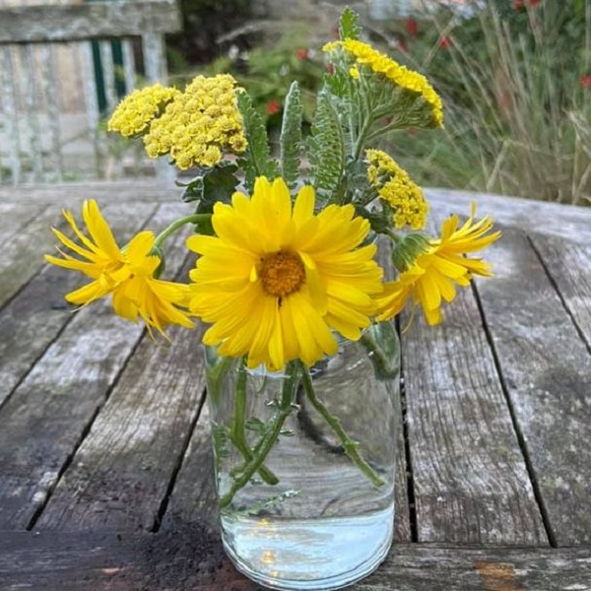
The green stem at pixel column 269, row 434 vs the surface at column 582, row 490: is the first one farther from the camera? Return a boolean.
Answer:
False
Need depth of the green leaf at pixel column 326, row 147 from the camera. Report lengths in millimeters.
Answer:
~633 mm
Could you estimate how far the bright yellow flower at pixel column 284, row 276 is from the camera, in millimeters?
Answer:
~593 mm
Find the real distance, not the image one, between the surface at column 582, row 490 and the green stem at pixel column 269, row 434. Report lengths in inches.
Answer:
~8.0 in
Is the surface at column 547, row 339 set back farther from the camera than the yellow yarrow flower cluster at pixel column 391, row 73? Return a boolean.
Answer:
True
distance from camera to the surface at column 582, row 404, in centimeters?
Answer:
~88.7 cm
